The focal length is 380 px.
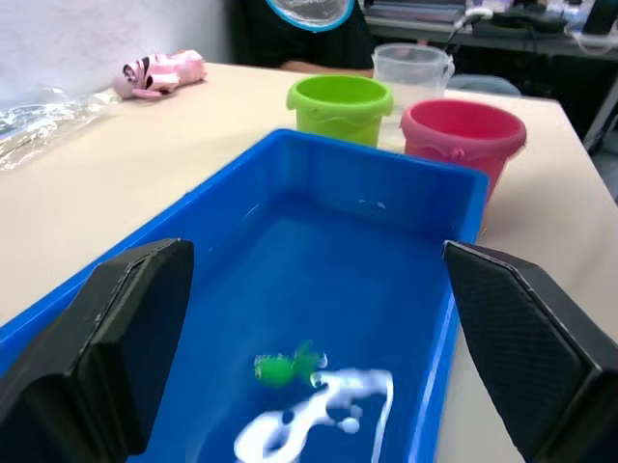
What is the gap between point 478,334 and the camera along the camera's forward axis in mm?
83

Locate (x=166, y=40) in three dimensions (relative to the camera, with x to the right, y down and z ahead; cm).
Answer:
(-30.0, -41.6, 82.3)

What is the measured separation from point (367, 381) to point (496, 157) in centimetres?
22.1

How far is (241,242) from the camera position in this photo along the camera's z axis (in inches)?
13.07

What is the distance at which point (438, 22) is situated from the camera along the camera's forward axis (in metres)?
1.16

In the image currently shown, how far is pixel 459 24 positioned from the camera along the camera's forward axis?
113.3 centimetres

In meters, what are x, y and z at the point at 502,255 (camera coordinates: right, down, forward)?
(0.043, 0.005, 0.082)

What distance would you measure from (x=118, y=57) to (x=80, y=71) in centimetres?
9.1

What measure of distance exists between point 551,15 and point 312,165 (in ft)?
3.80

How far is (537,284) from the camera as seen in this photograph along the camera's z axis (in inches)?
2.71

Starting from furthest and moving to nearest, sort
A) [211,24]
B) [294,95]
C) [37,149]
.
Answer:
[211,24]
[37,149]
[294,95]

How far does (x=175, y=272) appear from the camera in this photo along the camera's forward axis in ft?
0.27

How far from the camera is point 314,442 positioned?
7.54 inches

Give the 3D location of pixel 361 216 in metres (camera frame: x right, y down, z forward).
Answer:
(0.054, -0.014, 0.355)

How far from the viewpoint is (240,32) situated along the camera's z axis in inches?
40.28

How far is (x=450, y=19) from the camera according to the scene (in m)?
1.18

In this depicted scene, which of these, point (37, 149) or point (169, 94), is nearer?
point (37, 149)

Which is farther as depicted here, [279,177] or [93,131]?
[93,131]

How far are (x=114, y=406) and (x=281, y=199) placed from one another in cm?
31.8

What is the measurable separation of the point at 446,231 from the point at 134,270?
293mm

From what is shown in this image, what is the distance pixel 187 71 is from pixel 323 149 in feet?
1.61

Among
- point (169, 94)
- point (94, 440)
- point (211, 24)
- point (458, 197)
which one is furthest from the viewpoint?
point (211, 24)

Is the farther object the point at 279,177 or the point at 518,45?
the point at 518,45
